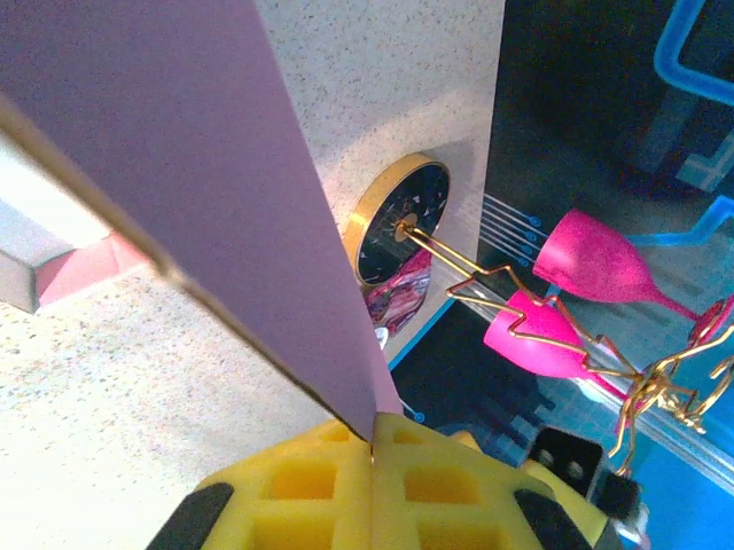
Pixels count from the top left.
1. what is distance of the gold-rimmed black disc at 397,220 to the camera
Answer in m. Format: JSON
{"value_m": 0.465}
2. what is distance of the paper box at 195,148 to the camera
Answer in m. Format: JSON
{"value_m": 0.043}
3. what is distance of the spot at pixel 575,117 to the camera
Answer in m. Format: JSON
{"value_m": 0.465}
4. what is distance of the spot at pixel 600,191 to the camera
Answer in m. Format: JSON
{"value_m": 0.511}
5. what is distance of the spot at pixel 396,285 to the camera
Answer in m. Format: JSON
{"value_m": 0.556}
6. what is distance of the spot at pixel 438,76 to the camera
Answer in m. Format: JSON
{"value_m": 0.409}
